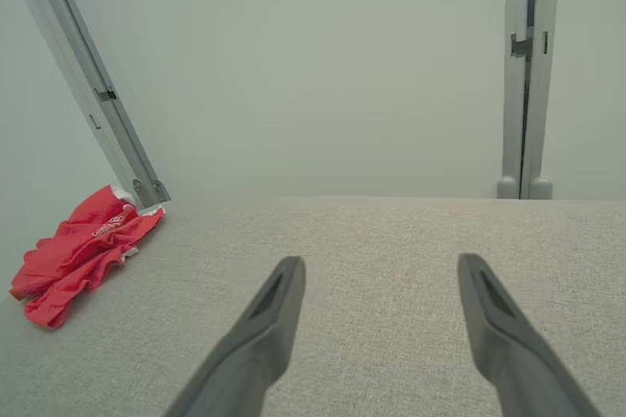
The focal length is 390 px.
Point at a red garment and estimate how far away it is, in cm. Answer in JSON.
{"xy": [66, 265], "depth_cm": 43.0}
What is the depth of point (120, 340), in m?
0.35
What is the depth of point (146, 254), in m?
0.48
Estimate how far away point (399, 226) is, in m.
0.44
